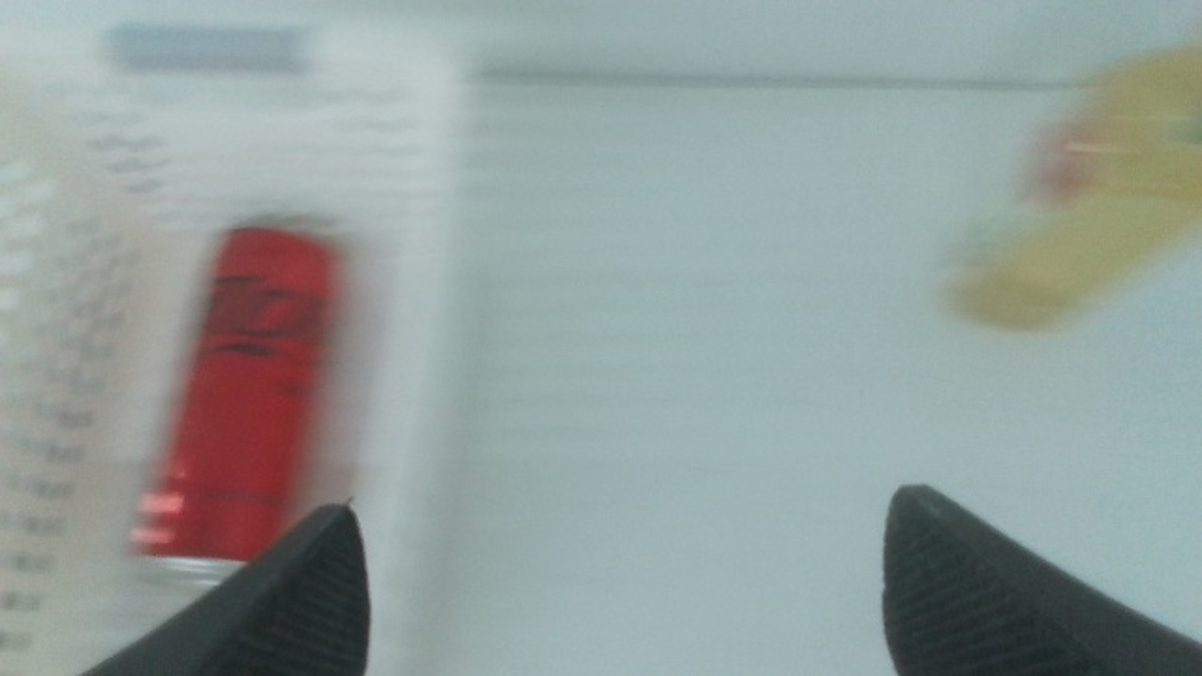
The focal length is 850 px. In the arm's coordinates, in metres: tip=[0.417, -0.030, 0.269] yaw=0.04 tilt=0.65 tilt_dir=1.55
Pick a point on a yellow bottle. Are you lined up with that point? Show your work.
Yellow bottle: pixel (1120, 184)
Going straight down, the gripper lands at: (595, 581)
Gap right in the picture: about 0.190 m
Gap up in the picture: about 0.129 m
Picture right, in the arm's axes = (cos(yaw), sin(yaw)) = (cos(0.04), sin(0.04)) = (0.999, 0.040)
Picture up, in the arm's axes = (-sin(yaw), cos(yaw)) = (-0.040, 0.999)
Move = gap right * picture right + gap up * picture up = 0.190 * (0.999, 0.040) + 0.129 * (-0.040, 0.999) = (0.185, 0.136) m
Target = tip + move = (0.417, -0.030) + (0.185, 0.136) = (0.602, 0.106) m
Length of the move = sqrt(0.185^2 + 0.136^2) = 0.230 m
Lined up (within 0.02 m)? 0.230 >= 0.02, so no
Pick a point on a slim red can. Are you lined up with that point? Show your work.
Slim red can: pixel (218, 500)
Going straight down, the gripper lands at: (595, 581)
Gap right in the picture: about -0.145 m
Gap up in the picture: about 0.034 m
Picture right, in the arm's axes = (cos(yaw), sin(yaw)) = (cos(0.04), sin(0.04)) = (0.999, 0.040)
Picture up, in the arm's axes = (-sin(yaw), cos(yaw)) = (-0.040, 0.999)
Move = gap right * picture right + gap up * picture up = -0.145 * (0.999, 0.040) + 0.034 * (-0.040, 0.999) = (-0.146, 0.028) m
Target = tip + move = (0.417, -0.030) + (-0.146, 0.028) = (0.271, -0.002) m
Length of the move = sqrt((-0.146)^2 + 0.028^2) = 0.149 m
Lined up (within 0.02 m)? 0.149 >= 0.02, so no
